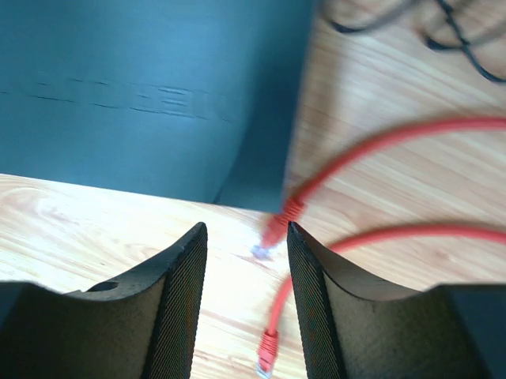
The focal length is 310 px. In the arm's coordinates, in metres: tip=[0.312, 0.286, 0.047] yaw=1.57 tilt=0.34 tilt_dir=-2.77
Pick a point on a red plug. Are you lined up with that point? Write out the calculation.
Red plug: at (273, 232)
Going straight down, the gripper lands at: (254, 196)
Error right in the picture ~ 0.012 m
Error up in the picture ~ -0.017 m
Picture right, in the arm's axes = (cos(yaw), sin(yaw)) = (cos(1.57), sin(1.57)) = (0.001, 1.000)
Picture up, in the arm's axes = (-sin(yaw), cos(yaw)) = (-1.000, 0.001)
Move = error right * picture right + error up * picture up = 0.012 * (0.001, 1.000) + (-0.017) * (-1.000, 0.001) = (0.017, 0.012) m
Goal = tip + move = (0.312, 0.286) + (0.017, 0.012) = (0.329, 0.298) m
Distance to move = sqrt(0.017**2 + 0.012**2) = 0.021 m
Lined up (within 0.02 m)? 0.021 >= 0.02, so no
